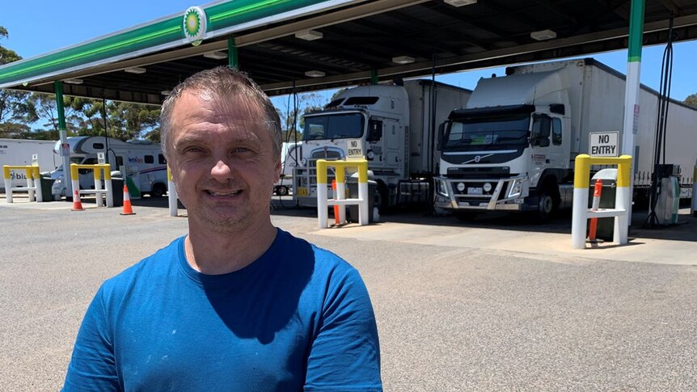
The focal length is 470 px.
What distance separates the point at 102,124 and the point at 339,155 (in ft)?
136

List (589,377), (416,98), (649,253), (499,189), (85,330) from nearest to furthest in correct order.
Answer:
(85,330) < (589,377) < (649,253) < (499,189) < (416,98)

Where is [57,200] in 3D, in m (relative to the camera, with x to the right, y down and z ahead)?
(-13.29, 0.22, 21.67)

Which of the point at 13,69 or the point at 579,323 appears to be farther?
the point at 13,69

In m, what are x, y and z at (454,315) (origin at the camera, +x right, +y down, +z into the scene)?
(1.01, 1.15, 4.54)

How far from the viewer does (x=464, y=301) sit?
5.01 m

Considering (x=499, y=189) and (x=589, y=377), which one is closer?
(x=589, y=377)

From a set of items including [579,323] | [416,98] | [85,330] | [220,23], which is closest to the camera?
[85,330]

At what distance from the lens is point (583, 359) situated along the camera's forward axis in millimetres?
3531

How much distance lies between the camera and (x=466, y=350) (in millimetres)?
3727

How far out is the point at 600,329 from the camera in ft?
13.6

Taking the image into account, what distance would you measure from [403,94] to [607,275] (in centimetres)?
1024

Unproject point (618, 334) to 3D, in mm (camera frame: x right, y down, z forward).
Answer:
(2294, 1173, 4020)

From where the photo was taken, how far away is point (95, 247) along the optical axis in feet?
28.6

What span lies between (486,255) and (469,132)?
507 cm

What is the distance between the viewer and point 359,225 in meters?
11.3

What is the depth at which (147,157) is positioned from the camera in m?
24.0

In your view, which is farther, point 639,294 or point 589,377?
point 639,294

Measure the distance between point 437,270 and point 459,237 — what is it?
3184 mm

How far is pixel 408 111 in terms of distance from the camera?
1545 cm

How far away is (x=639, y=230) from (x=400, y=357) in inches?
350

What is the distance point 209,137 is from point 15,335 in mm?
3926

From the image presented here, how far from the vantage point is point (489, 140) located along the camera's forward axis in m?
11.5
